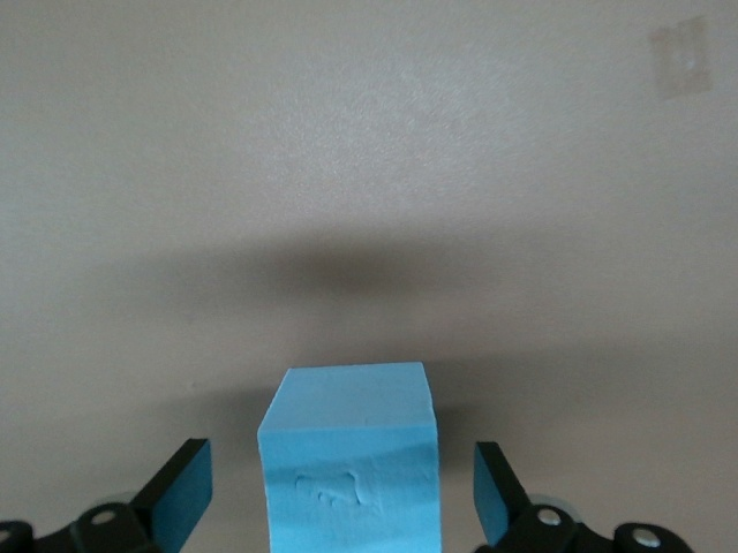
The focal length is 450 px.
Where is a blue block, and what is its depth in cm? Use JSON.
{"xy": [347, 432], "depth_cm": 14.4}
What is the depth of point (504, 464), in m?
0.13
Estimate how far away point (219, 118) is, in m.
0.18
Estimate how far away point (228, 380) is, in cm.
20.5
